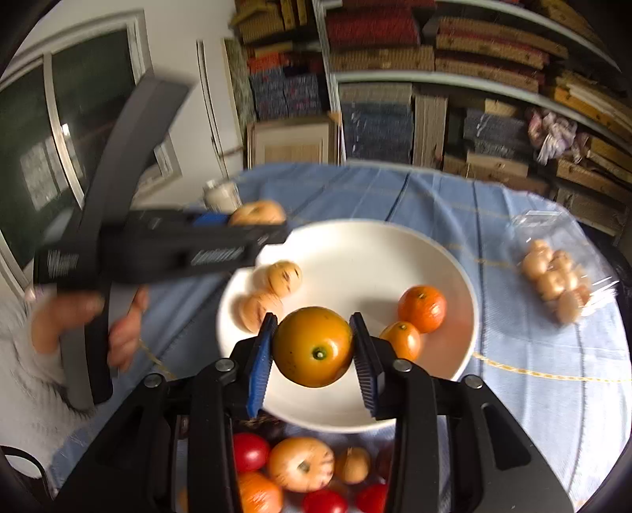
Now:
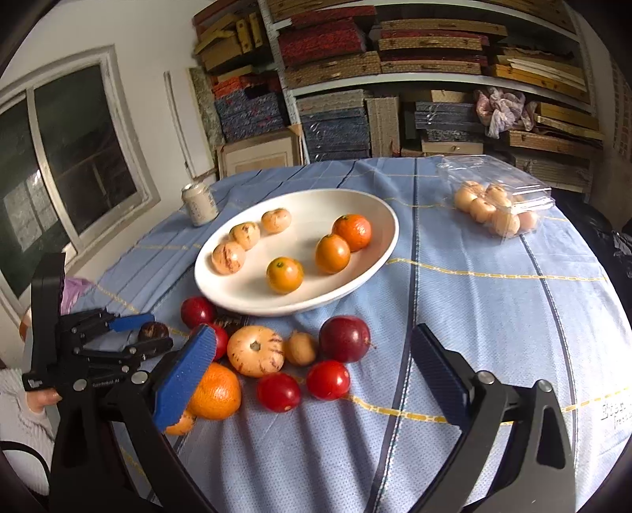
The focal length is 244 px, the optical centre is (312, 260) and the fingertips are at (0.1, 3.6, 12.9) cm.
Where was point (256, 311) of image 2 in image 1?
[306, 425]
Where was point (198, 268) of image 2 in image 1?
[223, 321]
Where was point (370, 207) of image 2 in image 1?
[445, 276]
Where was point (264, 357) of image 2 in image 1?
[313, 479]
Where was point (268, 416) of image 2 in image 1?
out of view
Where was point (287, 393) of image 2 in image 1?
[333, 511]
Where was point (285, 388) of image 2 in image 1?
[332, 506]
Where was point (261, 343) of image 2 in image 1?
[311, 464]
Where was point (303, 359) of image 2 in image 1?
[354, 479]
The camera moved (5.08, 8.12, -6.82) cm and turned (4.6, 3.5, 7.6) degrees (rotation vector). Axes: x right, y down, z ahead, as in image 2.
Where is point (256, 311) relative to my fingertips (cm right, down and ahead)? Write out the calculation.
Match in image 1: (306, 425)
Lens distortion: too large to triangulate
Depth ≈ 19.8 cm
Right of the camera ≈ -4.7 cm
Down from the camera ≈ 4.4 cm
From the fingertips = (right, down, depth) - fingertips = (-4.7, 4.4, 19.8) - (0.1, 3.6, 12.9) = (-4.8, 0.8, 6.9) cm
Would the fingertips close on that exact spot? no
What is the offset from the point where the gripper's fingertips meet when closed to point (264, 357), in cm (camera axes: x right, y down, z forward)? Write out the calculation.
Match in image 1: (313, 479)
Lens distortion: too large to triangulate
Depth ≈ 17.1 cm
Right of the camera ≈ -3.6 cm
Down from the camera ≈ 7.3 cm
From the fingertips = (right, down, depth) - fingertips = (-3.6, 7.3, 17.1) - (0.1, 3.6, 12.9) = (-3.7, 3.7, 4.2) cm
Would the fingertips close on that exact spot? no
